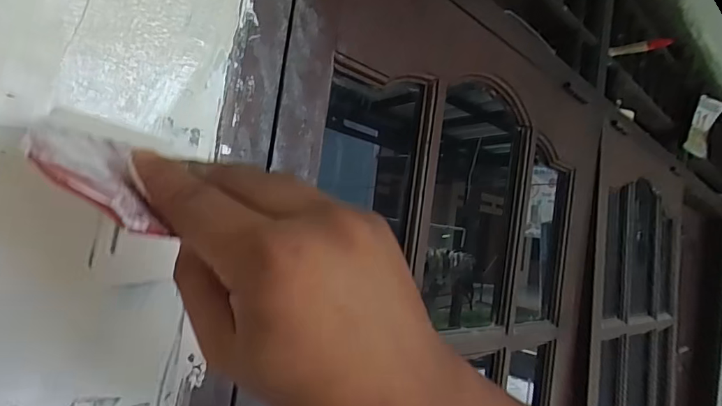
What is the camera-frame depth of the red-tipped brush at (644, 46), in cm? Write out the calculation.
Edge pixels: (607, 53), (674, 41)
Real size parallel to the image plane ≈ 11.5 cm
Size in pixels = √((674 - 607)² + (53 - 41)²) = 68 px
Focal length ≈ 470 px
Distance from the camera = focal length · real size / size in pixels = 470 · 11.5 / 68 = 79.5 cm
